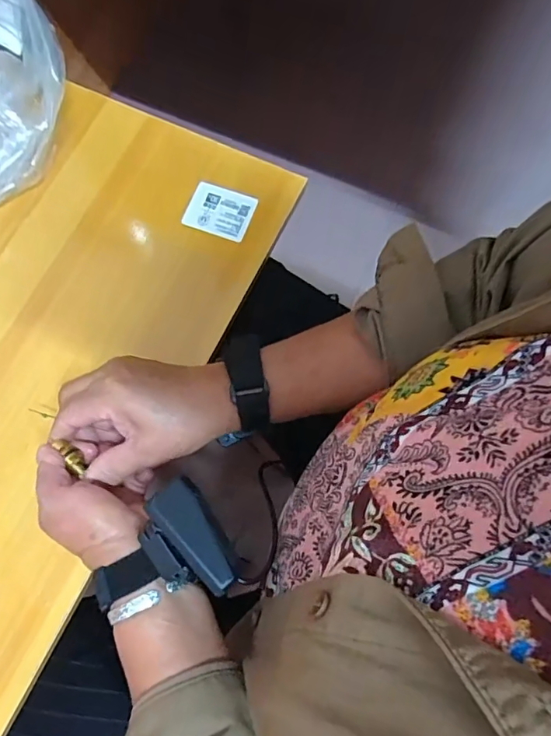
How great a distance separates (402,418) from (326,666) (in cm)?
11.1

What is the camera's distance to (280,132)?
3.818 feet

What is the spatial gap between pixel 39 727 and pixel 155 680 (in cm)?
20.5

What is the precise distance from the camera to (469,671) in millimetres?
137

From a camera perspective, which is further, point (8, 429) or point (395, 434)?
point (8, 429)

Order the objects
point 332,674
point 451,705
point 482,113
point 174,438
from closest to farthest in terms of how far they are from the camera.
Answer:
1. point 451,705
2. point 332,674
3. point 174,438
4. point 482,113

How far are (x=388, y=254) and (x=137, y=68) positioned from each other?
0.871m

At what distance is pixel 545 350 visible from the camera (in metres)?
0.206

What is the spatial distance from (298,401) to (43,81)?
0.349 m

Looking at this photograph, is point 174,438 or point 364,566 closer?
point 364,566

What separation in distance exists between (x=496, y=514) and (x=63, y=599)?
13.42 inches

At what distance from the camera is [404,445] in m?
0.223

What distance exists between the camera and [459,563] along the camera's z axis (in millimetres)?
180

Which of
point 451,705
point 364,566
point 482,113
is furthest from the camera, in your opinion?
point 482,113

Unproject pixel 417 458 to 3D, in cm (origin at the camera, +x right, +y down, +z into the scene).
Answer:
(5.9, 4.1, 21.7)

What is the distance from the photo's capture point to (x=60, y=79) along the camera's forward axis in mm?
446

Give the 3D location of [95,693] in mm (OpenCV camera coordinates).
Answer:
(-152, 277, 369)

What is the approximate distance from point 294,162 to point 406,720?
3.906 feet

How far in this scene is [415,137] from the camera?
1260mm

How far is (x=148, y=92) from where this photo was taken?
3.582ft

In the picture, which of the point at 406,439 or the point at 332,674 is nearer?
the point at 332,674

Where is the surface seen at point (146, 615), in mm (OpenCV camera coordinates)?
(-75, 146, 266)

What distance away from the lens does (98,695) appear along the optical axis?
0.369 meters
